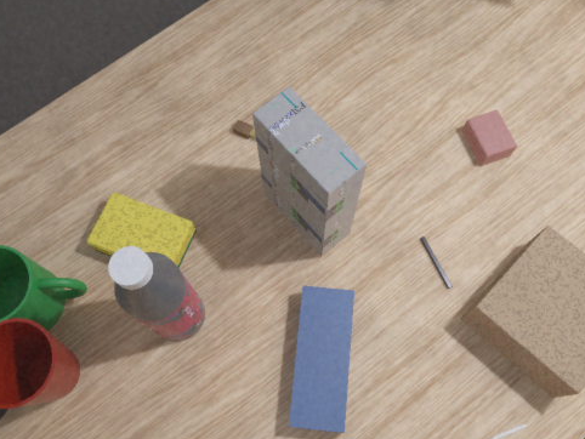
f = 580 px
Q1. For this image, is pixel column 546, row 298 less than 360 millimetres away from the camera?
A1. no

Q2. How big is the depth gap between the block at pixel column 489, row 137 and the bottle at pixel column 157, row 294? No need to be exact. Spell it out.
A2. one hundred seventy-nine millimetres

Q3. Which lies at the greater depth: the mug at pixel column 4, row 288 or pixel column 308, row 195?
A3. the mug at pixel column 4, row 288

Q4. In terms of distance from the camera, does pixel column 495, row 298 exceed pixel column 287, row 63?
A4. no

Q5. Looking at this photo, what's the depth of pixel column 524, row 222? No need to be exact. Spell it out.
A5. six hundred nineteen millimetres

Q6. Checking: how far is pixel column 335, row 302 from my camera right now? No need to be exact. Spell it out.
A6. five hundred sixty-three millimetres

